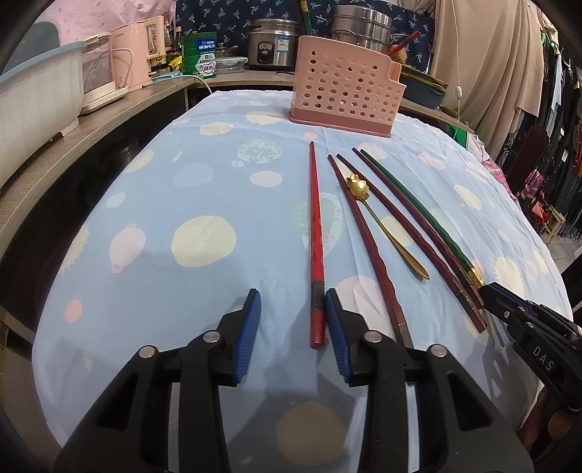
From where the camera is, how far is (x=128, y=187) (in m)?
0.18

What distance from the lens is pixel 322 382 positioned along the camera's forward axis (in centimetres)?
9.5

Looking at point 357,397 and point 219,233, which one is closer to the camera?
point 357,397

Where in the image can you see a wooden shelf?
[73, 145]

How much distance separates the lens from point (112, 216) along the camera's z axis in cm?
15.4

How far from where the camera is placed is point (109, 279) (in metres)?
0.12

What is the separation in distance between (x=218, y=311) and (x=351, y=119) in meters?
0.34

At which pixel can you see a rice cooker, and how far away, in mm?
[273,43], 663 mm

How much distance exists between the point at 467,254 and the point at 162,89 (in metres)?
0.62

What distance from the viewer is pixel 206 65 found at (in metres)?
0.55

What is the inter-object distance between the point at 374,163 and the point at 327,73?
157 millimetres

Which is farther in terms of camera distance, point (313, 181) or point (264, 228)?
point (313, 181)

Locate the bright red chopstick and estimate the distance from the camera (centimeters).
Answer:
[315, 233], 16.1 centimeters

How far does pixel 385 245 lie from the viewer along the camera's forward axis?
164mm

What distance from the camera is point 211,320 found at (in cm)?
11.2

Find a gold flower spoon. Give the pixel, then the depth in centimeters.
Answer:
(358,187), 19.5 centimeters

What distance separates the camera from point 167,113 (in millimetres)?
529

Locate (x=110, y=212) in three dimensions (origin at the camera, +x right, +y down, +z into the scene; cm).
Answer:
(-16.8, -2.2, 15.7)

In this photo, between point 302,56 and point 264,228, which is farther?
point 302,56

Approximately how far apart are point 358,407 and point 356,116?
0.37m

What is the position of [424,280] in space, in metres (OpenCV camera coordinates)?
(0.099, 0.033, 0.143)

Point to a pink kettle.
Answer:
(134, 54)

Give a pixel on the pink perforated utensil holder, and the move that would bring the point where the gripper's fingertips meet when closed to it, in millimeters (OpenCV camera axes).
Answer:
(346, 87), offset (83, -261, 148)
